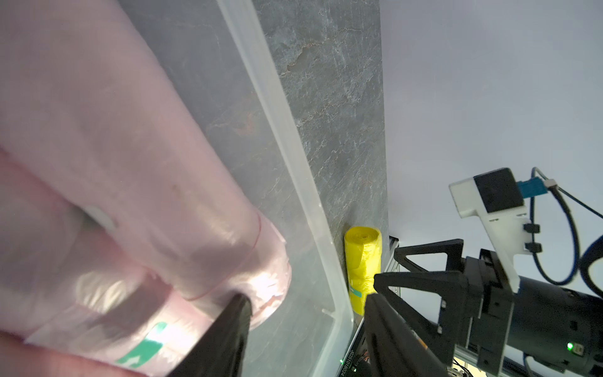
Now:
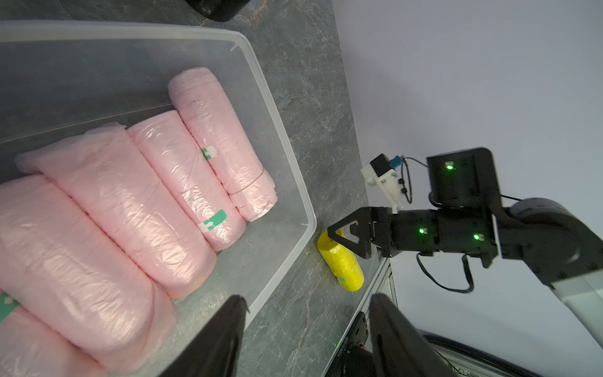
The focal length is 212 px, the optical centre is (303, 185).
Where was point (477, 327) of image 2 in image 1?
hidden
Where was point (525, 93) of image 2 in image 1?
out of view
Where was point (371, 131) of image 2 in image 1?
[404, 99]
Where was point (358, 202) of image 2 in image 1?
[377, 194]
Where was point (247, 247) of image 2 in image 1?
hidden
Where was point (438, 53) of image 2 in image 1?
out of view
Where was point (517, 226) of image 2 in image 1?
moved
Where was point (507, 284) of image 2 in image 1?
hidden
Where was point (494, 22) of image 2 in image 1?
out of view
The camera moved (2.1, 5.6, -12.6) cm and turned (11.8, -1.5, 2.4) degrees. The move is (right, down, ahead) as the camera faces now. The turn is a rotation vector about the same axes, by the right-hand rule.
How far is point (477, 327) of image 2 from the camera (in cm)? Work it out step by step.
In image 1: hidden, so can't triangulate
Depth ≈ 58.1 cm
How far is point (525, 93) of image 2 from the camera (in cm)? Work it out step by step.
In image 1: out of view, so can't triangulate
Depth ≈ 37.9 cm
